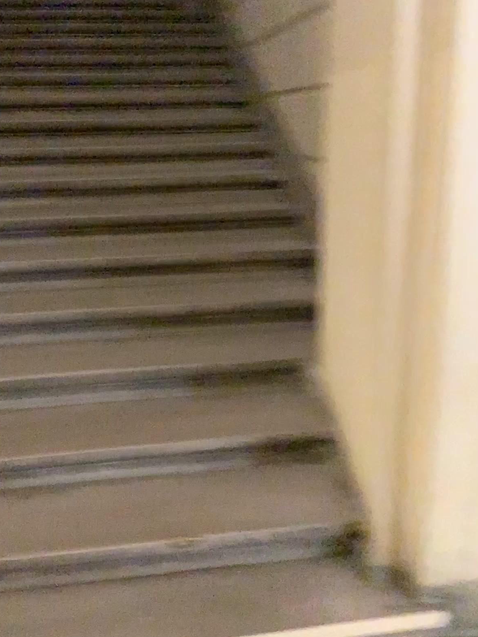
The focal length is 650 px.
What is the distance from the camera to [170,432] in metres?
2.22

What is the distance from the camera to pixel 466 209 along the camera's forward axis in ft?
5.04

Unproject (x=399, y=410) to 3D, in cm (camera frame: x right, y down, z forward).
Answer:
(43, 25, 178)

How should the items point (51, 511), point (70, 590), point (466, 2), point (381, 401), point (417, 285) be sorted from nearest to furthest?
point (466, 2)
point (417, 285)
point (381, 401)
point (70, 590)
point (51, 511)

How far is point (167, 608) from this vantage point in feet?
5.96

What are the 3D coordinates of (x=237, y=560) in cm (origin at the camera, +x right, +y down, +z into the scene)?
(0, 71, 197)

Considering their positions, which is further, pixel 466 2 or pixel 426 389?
pixel 426 389

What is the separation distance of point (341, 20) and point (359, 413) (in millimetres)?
1090

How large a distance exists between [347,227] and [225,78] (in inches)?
112

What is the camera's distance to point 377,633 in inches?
69.1

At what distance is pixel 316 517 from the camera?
1.98 m

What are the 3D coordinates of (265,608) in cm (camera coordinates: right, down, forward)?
(7, 79, 181)

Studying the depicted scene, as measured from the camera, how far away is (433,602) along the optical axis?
73.5 inches

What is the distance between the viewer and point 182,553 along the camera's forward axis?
1927 mm

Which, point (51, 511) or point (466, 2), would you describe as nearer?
point (466, 2)

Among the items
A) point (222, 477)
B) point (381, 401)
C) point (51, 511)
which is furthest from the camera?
point (222, 477)

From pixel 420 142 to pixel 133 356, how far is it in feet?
4.47

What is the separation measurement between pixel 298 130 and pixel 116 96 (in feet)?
5.30

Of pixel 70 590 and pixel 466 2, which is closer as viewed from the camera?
pixel 466 2

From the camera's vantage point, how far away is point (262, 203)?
321 cm

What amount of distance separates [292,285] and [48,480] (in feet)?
4.09

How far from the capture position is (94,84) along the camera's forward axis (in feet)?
13.8

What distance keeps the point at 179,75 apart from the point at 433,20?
315 cm
